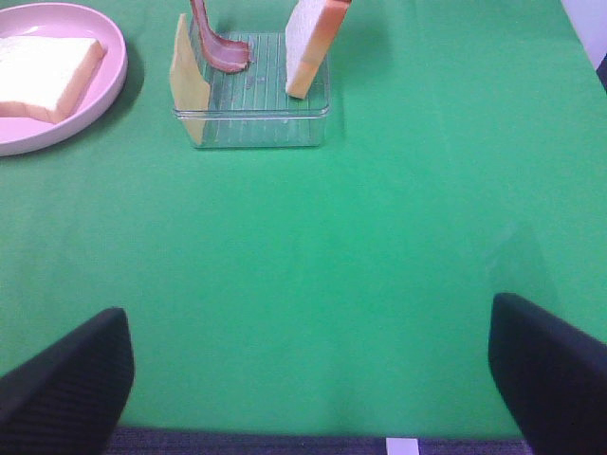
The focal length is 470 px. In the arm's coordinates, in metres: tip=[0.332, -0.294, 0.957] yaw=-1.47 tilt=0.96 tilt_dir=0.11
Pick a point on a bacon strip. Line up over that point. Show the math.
Bacon strip: pixel (224, 54)
Going straight down, the gripper lands at: (301, 453)
Gap right in the image ≈ -0.077 m
Gap up in the image ≈ 0.377 m
Image right, in the arm's axes = (cos(yaw), sin(yaw)) = (cos(-1.47), sin(-1.47)) = (0.101, -0.995)
Image up, in the arm's axes = (-sin(yaw), cos(yaw)) = (0.995, 0.101)
Move = gap right × image right + gap up × image up = -0.077 × (0.101, -0.995) + 0.377 × (0.995, 0.101) = (0.367, 0.115) m
Target = tip + move = (0.332, -0.294) + (0.367, 0.115) = (0.699, -0.179) m
Length of the move = √(0.367² + 0.115²) = 0.385 m
Already lined up (within 0.02 m)? 0.385 ≥ 0.02, so no
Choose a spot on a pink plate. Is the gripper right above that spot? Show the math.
Pink plate: pixel (24, 135)
Going straight down, the gripper lands at: (301, 453)
Gap right in the image ≈ -0.252 m
Gap up in the image ≈ 0.265 m
Image right, in the arm's axes = (cos(yaw), sin(yaw)) = (cos(-1.47), sin(-1.47)) = (0.101, -0.995)
Image up, in the arm's axes = (-sin(yaw), cos(yaw)) = (0.995, 0.101)
Move = gap right × image right + gap up × image up = -0.252 × (0.101, -0.995) + 0.265 × (0.995, 0.101) = (0.238, 0.278) m
Target = tip + move = (0.332, -0.294) + (0.238, 0.278) = (0.570, -0.016) m
Length of the move = √(0.238² + 0.278²) = 0.366 m
Lined up (within 0.02 m)? 0.366 ≥ 0.02, so no
